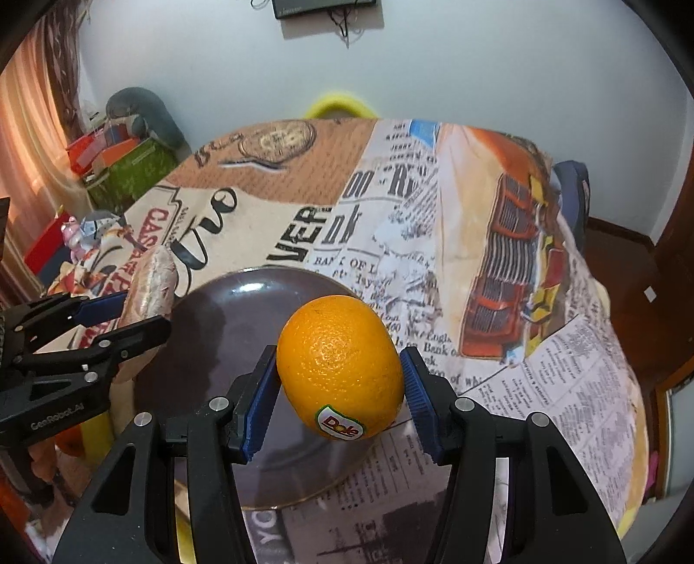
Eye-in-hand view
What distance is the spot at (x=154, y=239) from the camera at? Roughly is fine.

31 cm

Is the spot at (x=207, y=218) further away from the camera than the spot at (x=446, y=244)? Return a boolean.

true

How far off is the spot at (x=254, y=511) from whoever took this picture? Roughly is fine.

11 cm

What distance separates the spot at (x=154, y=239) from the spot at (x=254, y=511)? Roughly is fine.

36 cm

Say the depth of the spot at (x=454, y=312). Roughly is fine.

19 cm

